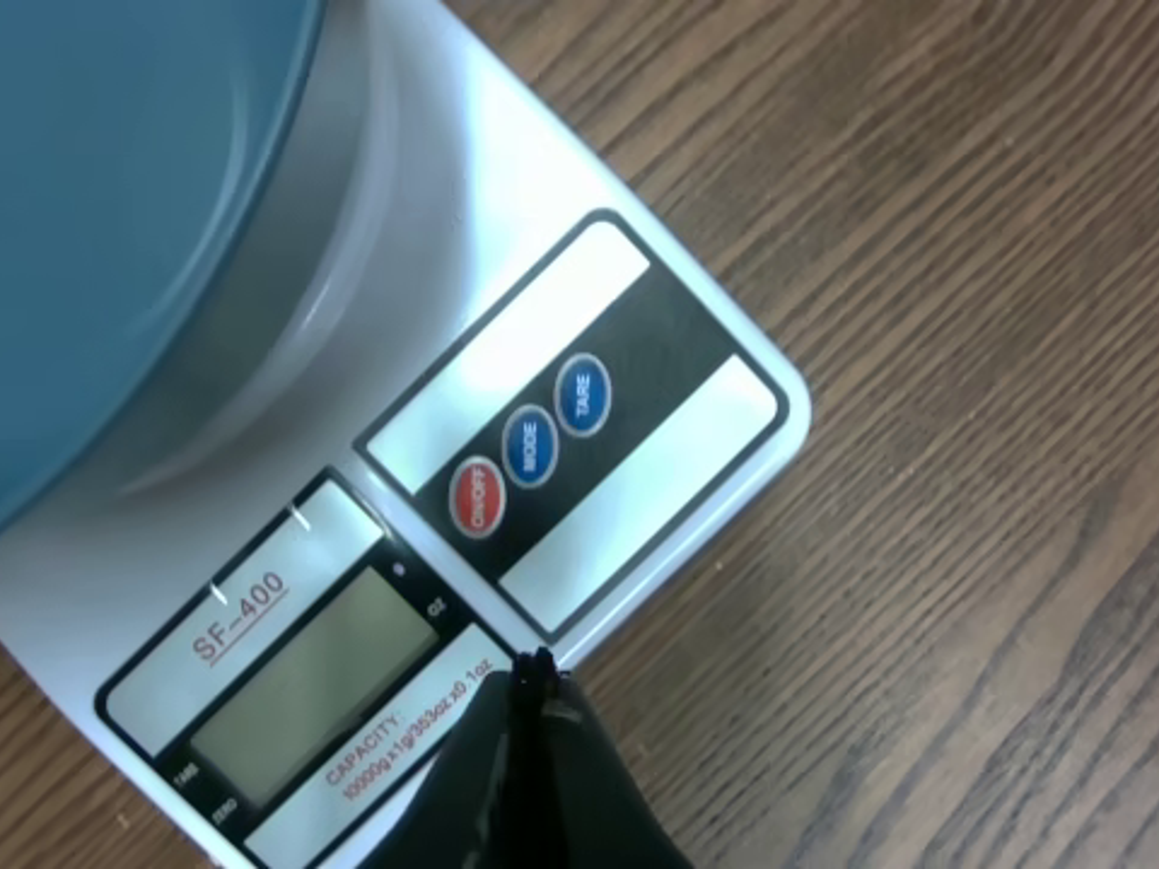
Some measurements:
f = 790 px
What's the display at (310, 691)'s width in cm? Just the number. 2.1
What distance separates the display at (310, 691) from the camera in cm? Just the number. 15.6
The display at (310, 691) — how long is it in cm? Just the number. 5.1
